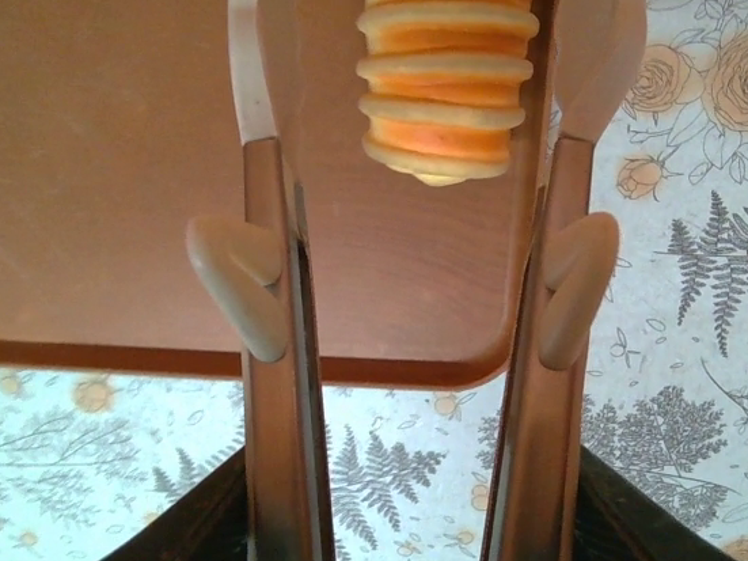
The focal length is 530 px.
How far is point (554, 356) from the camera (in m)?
0.071
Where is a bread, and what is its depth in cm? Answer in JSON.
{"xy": [445, 23], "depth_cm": 17.5}
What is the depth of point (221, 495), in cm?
7.2
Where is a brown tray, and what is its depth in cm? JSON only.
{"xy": [102, 143], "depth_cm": 23.0}
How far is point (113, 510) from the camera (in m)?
0.290
